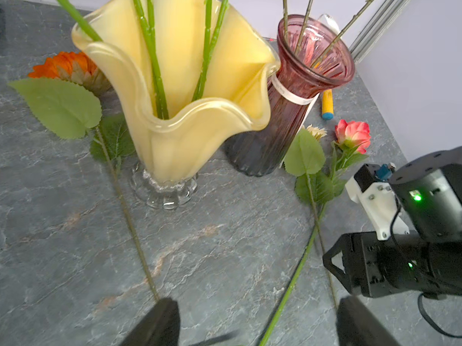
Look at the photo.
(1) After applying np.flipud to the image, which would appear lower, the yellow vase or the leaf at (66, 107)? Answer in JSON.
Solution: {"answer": "the yellow vase"}
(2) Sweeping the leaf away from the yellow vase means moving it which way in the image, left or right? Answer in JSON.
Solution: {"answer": "left"}
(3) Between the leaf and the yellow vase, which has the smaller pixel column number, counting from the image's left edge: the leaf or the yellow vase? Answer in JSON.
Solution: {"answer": "the leaf"}
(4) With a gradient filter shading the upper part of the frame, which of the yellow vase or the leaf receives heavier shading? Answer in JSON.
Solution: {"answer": "the yellow vase"}
